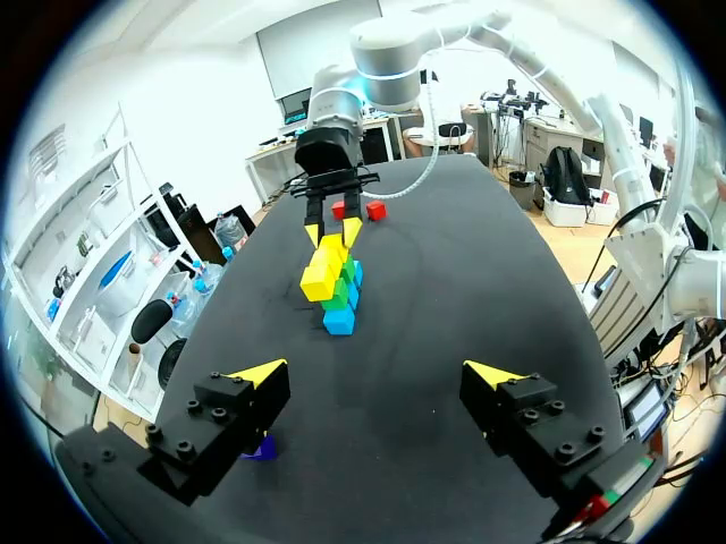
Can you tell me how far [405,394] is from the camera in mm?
236

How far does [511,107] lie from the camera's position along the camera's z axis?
1.558 m

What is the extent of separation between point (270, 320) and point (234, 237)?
1.886 meters

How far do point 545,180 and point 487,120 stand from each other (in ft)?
3.952

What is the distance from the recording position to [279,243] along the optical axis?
52.9 centimetres

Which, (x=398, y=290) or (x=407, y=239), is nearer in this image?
(x=398, y=290)

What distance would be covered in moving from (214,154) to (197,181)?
1.300 ft

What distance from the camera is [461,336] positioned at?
0.893ft

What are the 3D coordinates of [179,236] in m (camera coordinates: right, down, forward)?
(-1.322, -0.279, 1.217)

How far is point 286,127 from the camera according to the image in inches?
107.83

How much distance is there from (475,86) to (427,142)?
1.111 m

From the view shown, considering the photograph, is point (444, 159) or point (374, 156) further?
point (374, 156)

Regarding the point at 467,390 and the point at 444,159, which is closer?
the point at 467,390

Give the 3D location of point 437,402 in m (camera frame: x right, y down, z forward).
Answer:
(0.067, 0.133, 0.221)

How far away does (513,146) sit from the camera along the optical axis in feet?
6.785

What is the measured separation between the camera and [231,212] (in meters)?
1.886

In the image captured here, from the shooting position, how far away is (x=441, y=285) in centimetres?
33.9

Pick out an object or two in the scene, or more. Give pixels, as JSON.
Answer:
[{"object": "purple cube", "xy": [261, 448]}]
